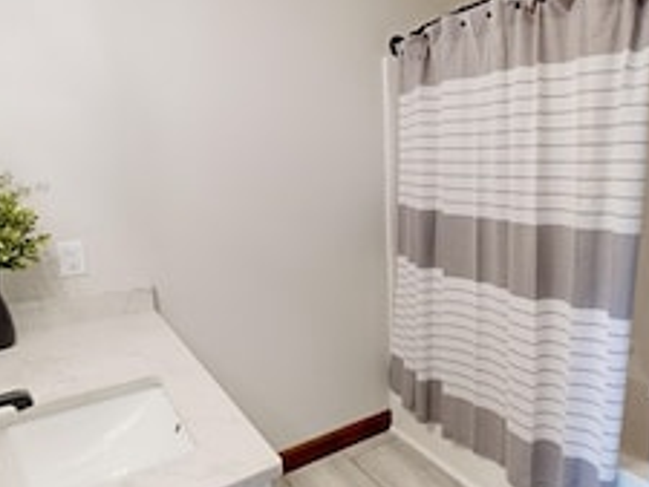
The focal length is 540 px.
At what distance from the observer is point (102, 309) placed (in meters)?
1.92

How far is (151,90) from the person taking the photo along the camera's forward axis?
190cm

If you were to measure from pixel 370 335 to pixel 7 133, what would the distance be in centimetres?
144

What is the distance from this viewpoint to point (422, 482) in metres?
2.10

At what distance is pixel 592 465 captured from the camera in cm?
142

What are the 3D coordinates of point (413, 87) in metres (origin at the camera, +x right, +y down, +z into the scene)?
(0.40, -0.60, 2.05)

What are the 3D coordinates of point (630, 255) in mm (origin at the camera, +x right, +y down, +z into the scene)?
(817, 31, 1251)

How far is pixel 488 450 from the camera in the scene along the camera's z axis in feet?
6.03

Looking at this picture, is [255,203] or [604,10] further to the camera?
[255,203]

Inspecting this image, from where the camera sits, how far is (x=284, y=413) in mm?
2285

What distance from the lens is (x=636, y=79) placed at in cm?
119

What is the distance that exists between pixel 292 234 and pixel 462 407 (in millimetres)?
925

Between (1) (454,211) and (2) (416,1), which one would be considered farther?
(2) (416,1)

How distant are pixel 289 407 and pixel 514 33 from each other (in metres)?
1.66

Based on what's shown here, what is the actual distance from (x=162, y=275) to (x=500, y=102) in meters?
1.26

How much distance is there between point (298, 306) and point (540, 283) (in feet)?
3.38

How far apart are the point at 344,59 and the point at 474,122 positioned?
0.67 m

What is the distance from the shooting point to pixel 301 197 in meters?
2.17

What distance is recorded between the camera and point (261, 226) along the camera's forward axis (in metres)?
2.12

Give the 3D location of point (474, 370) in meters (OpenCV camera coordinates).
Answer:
(0.58, 0.46, 1.87)

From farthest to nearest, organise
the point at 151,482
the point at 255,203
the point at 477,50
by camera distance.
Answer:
1. the point at 255,203
2. the point at 477,50
3. the point at 151,482

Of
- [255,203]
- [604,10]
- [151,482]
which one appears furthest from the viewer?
[255,203]

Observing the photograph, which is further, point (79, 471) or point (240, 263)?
point (240, 263)
